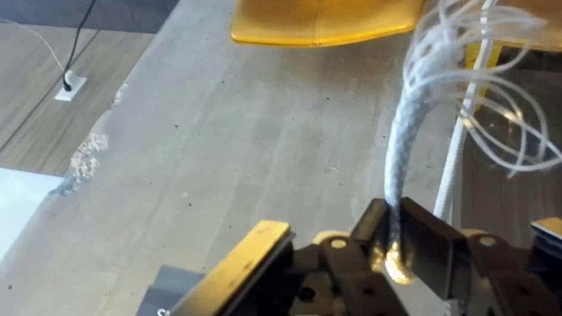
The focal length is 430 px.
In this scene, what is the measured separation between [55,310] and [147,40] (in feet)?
5.429

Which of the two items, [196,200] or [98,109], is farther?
[98,109]

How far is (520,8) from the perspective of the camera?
666 millimetres

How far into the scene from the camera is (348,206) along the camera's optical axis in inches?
28.91

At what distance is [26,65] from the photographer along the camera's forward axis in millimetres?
2131

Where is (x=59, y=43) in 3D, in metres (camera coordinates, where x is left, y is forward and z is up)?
(1.043, 2.188, 0.539)

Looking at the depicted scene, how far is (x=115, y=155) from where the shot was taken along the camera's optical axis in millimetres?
866

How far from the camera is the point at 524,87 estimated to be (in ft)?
5.407

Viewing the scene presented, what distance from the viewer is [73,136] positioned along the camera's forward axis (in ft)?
5.952

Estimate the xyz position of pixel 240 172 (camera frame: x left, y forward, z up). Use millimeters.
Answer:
(73, 808, -28)

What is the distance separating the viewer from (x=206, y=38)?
3.522 feet

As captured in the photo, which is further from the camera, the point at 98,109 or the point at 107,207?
the point at 98,109

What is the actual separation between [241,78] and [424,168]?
1.462ft

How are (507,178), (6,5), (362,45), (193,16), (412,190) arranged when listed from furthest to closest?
(6,5) → (507,178) → (193,16) → (362,45) → (412,190)

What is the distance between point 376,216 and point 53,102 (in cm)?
207.7

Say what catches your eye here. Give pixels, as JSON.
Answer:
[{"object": "white braided rope", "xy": [402, 139]}]

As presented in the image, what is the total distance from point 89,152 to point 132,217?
19.8 cm

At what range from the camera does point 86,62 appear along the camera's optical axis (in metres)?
2.075
